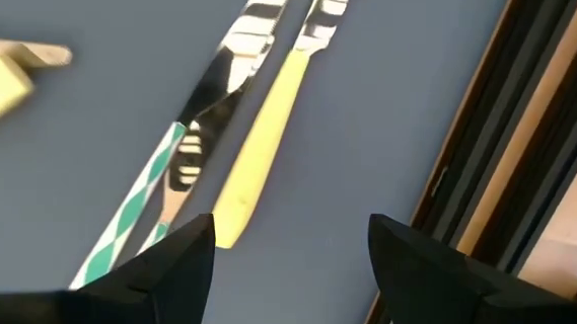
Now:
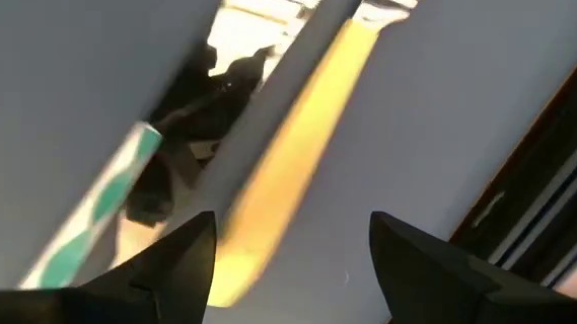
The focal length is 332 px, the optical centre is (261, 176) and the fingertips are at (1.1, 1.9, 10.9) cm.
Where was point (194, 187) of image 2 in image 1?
[207, 163]
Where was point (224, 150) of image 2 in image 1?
[224, 139]
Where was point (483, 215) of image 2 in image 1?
[436, 186]
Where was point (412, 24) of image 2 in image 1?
[331, 51]
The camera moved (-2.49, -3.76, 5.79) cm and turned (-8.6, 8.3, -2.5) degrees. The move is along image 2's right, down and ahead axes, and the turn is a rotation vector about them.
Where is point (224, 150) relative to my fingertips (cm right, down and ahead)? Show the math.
Match in image 1: (224, 139)
Lens distortion: small
Corrected for the turn = (224, 139) rotated by (8.6, -8.3, 2.5) degrees = (175, 83)
Shift in y = 83 − 150 = -67 px
Pixels from centre = 83 − 176 = -93 px
Depth = (focal length × move down − pixels from centre × move ahead) / shift = (332 × (-3.76) − (-93) × 5.79) / (-67) = (-1248.32 − (-538.47)) / (-67) = -709.85 / (-67) = 10.6 cm
Right of the camera = (x − centre x) × depth / focal length = (224 − 261) × 10.6 / 332 = -1.2 cm
Down from the camera = (y − centre y) × depth / focal length = (150 − 176) × 10.6 / 332 = -0.8 cm
Offset = (right, down, depth) − fingertips = (-1.2, -0.8, 10.6) − (1.1, 1.9, 10.9) = (-2.3, -2.7, -0.3) cm
If I closed now, would that point be between the fingertips? no
